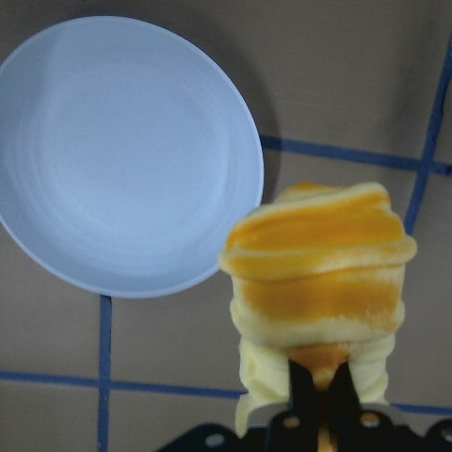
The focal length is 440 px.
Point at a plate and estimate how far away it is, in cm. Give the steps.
Pixel: (123, 154)
Edges: (45, 267), (188, 42)
Apparent size = √((188 − 45)² + (267 − 42)²) = 267 px
Real size ≈ 19.6 cm
Distance from the camera = focal length × real size ÷ apparent size = 440 × 19.6 ÷ 267 = 32.3 cm
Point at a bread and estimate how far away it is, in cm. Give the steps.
Pixel: (315, 259)
Edges: (310, 183), (330, 380)
Apparent size = √((330 − 310)² + (380 − 183)²) = 198 px
Real size ≈ 6.5 cm
Distance from the camera = focal length × real size ÷ apparent size = 440 × 6.5 ÷ 198 = 14.4 cm
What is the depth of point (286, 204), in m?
0.142
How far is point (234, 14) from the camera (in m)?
0.306
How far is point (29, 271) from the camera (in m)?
0.360
